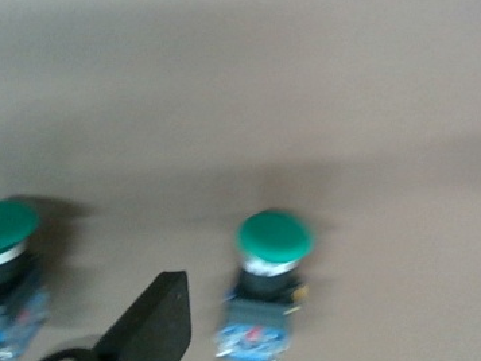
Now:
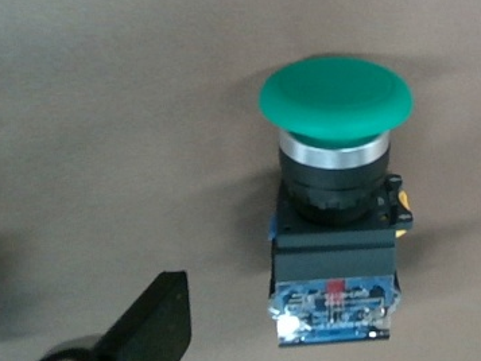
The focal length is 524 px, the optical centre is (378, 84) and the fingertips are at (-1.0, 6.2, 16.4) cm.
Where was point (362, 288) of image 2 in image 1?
[270, 334]
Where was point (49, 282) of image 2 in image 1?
[105, 297]
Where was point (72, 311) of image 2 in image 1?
[111, 317]
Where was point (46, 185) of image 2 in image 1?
[120, 246]
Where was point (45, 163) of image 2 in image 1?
[122, 235]
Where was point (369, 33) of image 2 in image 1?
[301, 202]
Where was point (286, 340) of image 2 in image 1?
[221, 354]
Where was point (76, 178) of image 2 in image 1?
[136, 245]
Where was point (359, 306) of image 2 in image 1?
[266, 343]
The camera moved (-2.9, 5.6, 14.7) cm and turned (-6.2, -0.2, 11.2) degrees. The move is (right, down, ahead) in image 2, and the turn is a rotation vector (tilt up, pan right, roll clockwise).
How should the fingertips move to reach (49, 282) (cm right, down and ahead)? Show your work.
Match in image 1: (105, 297)
Lens distortion: small
Without the rotation = (105, 297) rotated by (6.2, 0.2, -11.2) degrees = (158, 279)
Disparity in x = 158 − 49 = 109 px
Pixels from centre = 158 − 378 = -220 px
Depth = (focal length × move right − pixels from centre × move ahead) ÷ disparity = (524 × (-2.9) − (-220) × 14.7) ÷ 109 = (-1519.6 − (-3234)) ÷ 109 = 1714.4 ÷ 109 = 15.7 cm
Right of the camera ≈ -10.0 cm
Down from the camera ≈ 6.0 cm
From the fingertips = (right, down, depth) − fingertips = (-10.0, 6.0, 15.7) − (-1.0, 6.2, 16.4) = (-9.0, -0.2, -0.7) cm
Between the fingers? no
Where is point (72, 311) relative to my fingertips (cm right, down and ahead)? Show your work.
Match in image 1: (111, 317)
Lens distortion: small
Without the rotation = (111, 317) rotated by (6.2, 0.2, -11.2) degrees = (168, 296)
Disparity in x = 168 − 72 = 96 px
Pixels from centre = 168 − 378 = -210 px
Depth = (focal length × move right − pixels from centre × move ahead) ÷ disparity = (524 × (-2.9) − (-210) × 14.7) ÷ 96 = (-1519.6 − (-3087)) ÷ 96 = 1567.4 ÷ 96 = 16.3 cm
Right of the camera ≈ -9.6 cm
Down from the camera ≈ 7.2 cm
From the fingertips = (right, down, depth) − fingertips = (-9.6, 7.2, 16.3) − (-1.0, 6.2, 16.4) = (-8.6, 1.0, -0.1) cm
Between the fingers? no
